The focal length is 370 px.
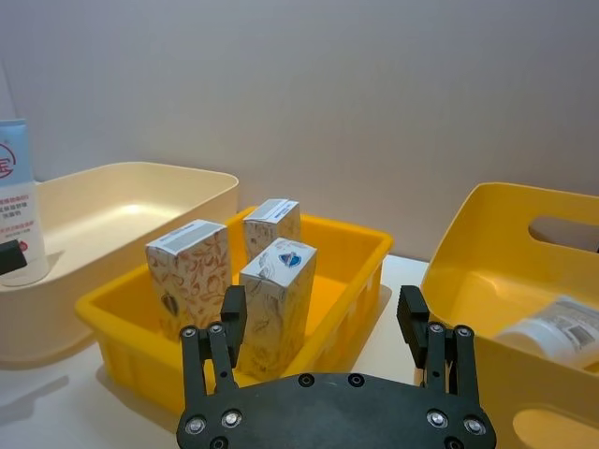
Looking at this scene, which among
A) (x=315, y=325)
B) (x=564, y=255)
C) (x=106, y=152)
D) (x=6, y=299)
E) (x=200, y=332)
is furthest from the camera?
(x=106, y=152)

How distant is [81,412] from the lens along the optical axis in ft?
0.874

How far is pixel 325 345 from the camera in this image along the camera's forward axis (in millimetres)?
244

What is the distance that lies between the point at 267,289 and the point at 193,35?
16.30 inches

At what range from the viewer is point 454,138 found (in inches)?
16.40

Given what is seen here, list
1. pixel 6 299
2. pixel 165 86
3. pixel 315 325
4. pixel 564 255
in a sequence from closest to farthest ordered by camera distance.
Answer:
pixel 6 299
pixel 315 325
pixel 564 255
pixel 165 86

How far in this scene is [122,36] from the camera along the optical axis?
1.791 ft

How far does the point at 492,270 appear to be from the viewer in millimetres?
436

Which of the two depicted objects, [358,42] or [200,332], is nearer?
[200,332]

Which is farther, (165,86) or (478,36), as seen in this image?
(165,86)

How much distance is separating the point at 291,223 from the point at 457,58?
0.248 meters

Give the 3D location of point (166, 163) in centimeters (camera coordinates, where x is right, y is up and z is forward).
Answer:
(-22.4, 10.2, 60.8)

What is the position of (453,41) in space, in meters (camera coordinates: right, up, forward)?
(0.160, 0.192, 0.382)

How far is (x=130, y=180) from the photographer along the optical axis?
609mm

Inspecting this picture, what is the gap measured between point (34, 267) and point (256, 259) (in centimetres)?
31.1

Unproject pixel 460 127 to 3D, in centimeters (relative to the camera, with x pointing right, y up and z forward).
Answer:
(17.9, 10.9, 41.0)

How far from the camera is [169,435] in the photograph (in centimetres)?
25.2

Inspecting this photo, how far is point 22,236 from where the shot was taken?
1.297 ft

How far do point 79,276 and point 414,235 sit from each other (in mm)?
376

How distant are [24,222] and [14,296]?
0.533 ft

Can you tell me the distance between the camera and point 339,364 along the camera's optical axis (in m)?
0.317

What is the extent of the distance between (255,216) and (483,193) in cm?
25.4

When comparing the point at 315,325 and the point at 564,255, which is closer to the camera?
the point at 315,325
